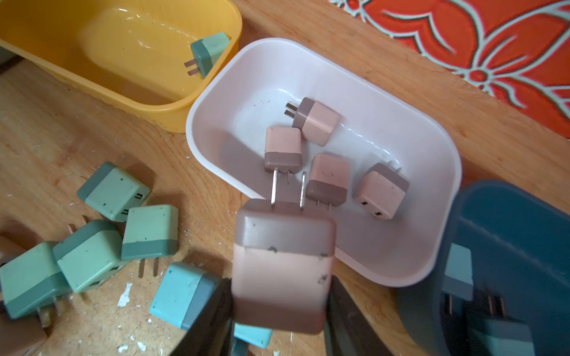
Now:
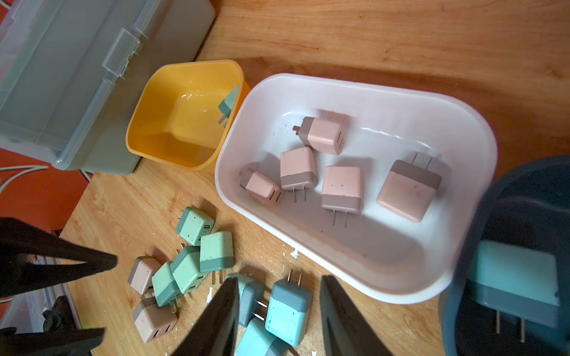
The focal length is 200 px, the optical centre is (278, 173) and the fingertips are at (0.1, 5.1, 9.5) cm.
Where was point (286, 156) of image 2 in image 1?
[274, 131]
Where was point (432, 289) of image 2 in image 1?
[420, 274]
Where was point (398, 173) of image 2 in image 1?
[380, 174]
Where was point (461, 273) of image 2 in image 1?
[440, 262]
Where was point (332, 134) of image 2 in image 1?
[331, 123]
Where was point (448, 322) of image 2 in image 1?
[436, 300]
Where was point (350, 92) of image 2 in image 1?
[356, 89]
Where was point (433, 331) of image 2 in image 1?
[386, 314]
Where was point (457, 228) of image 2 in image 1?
[432, 225]
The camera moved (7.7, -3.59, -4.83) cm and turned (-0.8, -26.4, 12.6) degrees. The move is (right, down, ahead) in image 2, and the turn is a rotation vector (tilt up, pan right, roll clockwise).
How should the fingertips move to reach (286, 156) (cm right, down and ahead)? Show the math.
In image 1: (274, 131)
Lens distortion: small
Without the rotation = (274, 131) rotated by (0.8, 26.4, -12.6) degrees = (361, 115)
Disparity in x = 361 - 286 = 75 px
Pixels from centre = 361 - 278 = 83 px
Depth = (focal length * move right - pixels from centre * move ahead) / disparity = (200 * 7.7 - 83 * (-4.83)) / 75 = (1540 - (-400.89)) / 75 = 1940.89 / 75 = 25.9 cm
Right of the camera: about 1.0 cm
Down from the camera: about -2.0 cm
From the fingertips = (right, down, depth) - fingertips = (1.0, -2.0, 25.9) - (0.1, 5.1, 9.5) = (0.9, -7.1, 16.4) cm
Would closing now pinch that exact spot? no
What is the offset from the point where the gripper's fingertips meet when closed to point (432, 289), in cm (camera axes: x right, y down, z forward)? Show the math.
In image 1: (420, 274)
Lens distortion: small
Without the rotation = (420, 274) rotated by (0.8, 26.4, -12.6) degrees = (692, 273)
Disparity in x = 692 - 432 = 260 px
Pixels from centre = 692 - 278 = 414 px
Depth = (focal length * move right - pixels from centre * move ahead) / disparity = (200 * 7.7 - 414 * (-4.83)) / 260 = (1540 - (-1999.62)) / 260 = 3539.62 / 260 = 13.6 cm
Right of the camera: about 10.5 cm
Down from the camera: about 7.4 cm
From the fingertips = (right, down, depth) - fingertips = (10.5, 7.4, 13.6) - (0.1, 5.1, 9.5) = (10.4, 2.3, 4.1) cm
Would closing now pinch that exact spot? no
